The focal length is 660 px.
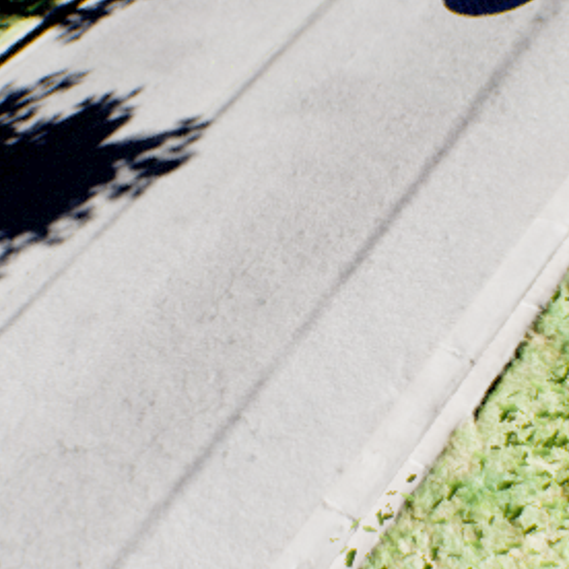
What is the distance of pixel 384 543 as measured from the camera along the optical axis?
11.9 feet

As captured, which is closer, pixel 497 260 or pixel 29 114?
pixel 497 260

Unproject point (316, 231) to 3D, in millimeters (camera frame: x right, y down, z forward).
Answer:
(298, -422, 5701)

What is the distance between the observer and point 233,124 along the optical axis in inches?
284

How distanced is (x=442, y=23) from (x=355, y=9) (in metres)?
1.24

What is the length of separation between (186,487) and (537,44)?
512 centimetres

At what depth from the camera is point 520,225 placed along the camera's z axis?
4960mm

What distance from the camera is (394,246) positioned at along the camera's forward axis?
5276 millimetres

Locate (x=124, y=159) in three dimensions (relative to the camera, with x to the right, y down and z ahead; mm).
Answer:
(-1669, -1293, 7500)

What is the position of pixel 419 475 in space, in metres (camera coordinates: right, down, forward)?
(0.82, 1.16, 3.81)

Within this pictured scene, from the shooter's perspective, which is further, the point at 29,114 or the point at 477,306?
the point at 29,114

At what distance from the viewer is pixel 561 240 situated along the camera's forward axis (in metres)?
4.73

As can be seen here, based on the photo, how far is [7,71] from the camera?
10.2 meters

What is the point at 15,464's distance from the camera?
16.9 ft

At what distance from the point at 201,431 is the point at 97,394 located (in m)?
1.07

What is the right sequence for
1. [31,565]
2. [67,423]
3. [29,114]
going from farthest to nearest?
[29,114] > [67,423] > [31,565]

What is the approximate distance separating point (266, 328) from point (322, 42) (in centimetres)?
399

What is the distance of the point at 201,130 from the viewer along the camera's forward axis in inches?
290

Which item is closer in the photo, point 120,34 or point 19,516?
point 19,516

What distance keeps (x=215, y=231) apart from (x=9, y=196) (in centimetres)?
295

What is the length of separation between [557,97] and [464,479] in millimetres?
3675

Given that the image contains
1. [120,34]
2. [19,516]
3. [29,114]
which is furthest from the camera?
[120,34]

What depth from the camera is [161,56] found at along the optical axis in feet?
28.9
